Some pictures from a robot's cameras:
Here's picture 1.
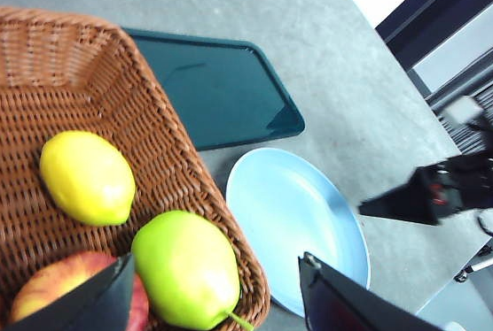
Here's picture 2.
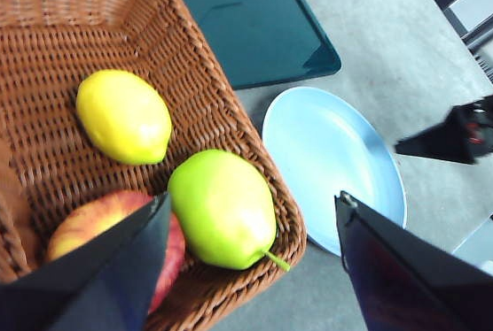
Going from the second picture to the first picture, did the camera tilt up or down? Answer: up
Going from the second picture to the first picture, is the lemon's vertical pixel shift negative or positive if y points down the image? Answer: positive
